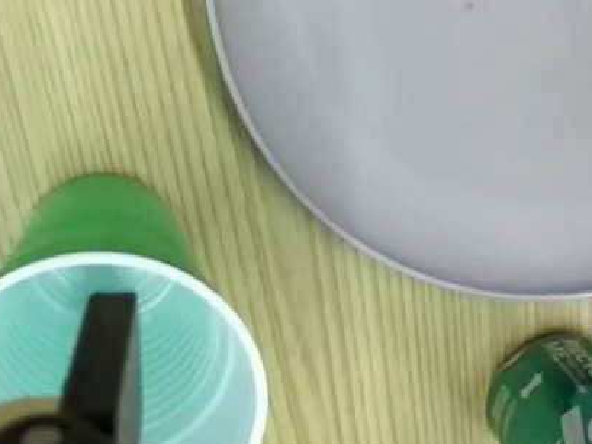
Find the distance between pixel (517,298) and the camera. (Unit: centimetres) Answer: 41.5 cm
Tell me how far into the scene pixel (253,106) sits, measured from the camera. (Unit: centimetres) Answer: 37.8 cm
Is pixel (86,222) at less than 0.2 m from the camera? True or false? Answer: false
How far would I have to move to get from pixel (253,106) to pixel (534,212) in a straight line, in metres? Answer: 0.118 m
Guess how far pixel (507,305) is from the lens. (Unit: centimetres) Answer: 43.1 cm
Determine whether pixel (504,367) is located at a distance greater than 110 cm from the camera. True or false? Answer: false
